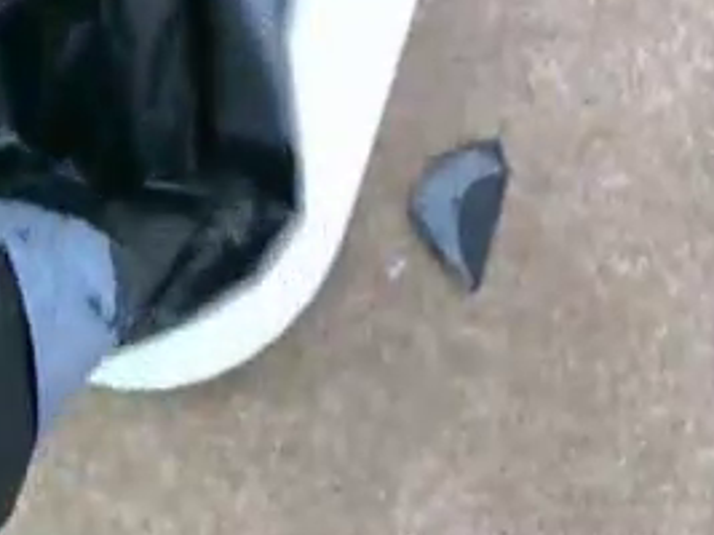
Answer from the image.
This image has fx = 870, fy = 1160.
**Question:** Estimate the camera's range to the spot at (413, 488). No need to be exact.
**Answer:** The spot at (413, 488) sits about 407 mm away.

**Question:** Need to know if the spot at (78, 480) is further from the camera than the spot at (471, 244). Yes or no?
**Answer:** no

**Question:** need distance the spot at (78, 480) to the spot at (461, 97)
No need to be exact.
**Answer:** Approximately 249 mm.

**Question:** Find the depth of the spot at (522, 378). No need to be exact.
**Answer:** Looks like 432 mm.

**Question:** Would you say the spot at (461, 97) lies more than 1000 mm from where the camera is? Yes or no?
**Answer:** no

**Question:** Is the spot at (180, 375) more in the foreground than the spot at (680, 159)? Yes or no?
**Answer:** yes

**Question:** Please compute the straight-line distance between the spot at (522, 378) and the spot at (180, 375). No need to be exact.
**Answer:** Roughly 166 mm.

